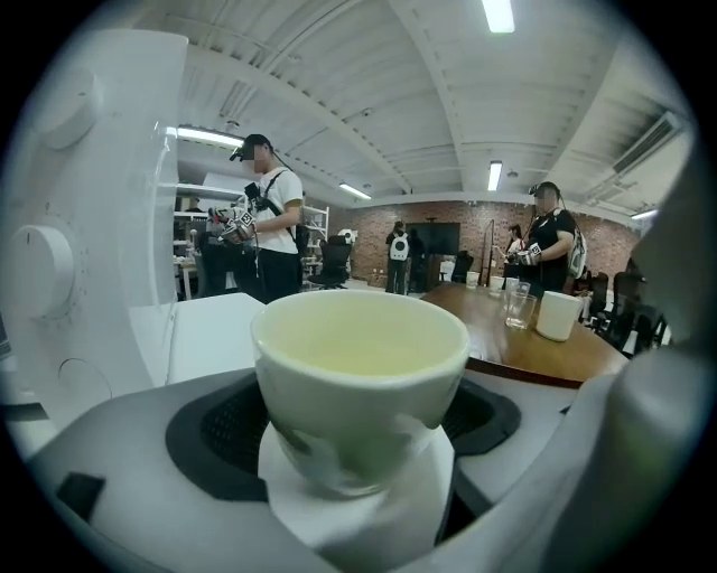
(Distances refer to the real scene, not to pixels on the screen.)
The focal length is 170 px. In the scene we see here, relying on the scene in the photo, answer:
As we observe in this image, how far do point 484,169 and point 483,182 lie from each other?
2.057 ft

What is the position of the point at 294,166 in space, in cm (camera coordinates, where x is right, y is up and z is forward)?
(-142.3, 261.0, 307.2)

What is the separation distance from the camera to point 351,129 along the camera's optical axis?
2072mm

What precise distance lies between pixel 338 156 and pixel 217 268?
3120 millimetres

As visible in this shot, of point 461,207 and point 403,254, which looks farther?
point 461,207

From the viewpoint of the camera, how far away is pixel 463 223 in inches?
147.46

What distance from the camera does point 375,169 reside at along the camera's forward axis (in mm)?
3458

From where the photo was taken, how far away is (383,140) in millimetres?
2368

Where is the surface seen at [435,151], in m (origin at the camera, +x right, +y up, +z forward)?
(1.395, 2.503, 2.485)

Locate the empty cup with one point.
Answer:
(359, 375)

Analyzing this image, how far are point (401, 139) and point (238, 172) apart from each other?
10.320 feet

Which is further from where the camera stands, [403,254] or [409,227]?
[409,227]

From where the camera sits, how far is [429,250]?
3663mm

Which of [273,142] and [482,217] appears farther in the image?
[482,217]

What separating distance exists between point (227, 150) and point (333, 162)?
2138 millimetres

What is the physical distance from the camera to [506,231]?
3244mm

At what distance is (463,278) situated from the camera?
309.5cm

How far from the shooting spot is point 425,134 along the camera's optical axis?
6.777 feet
